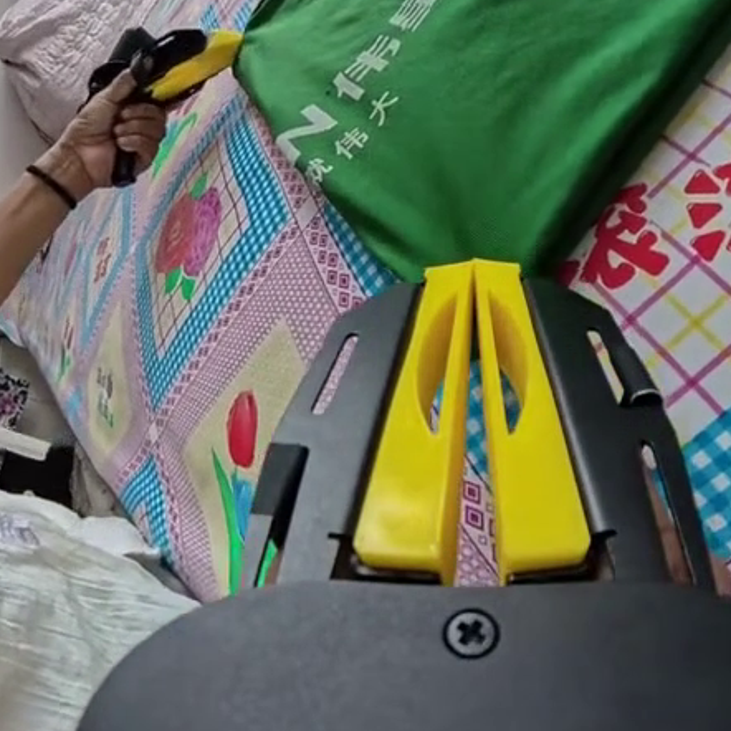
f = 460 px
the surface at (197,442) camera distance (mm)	352
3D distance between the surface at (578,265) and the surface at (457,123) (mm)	88
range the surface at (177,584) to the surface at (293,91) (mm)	383
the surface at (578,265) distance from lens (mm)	151
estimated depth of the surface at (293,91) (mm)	276
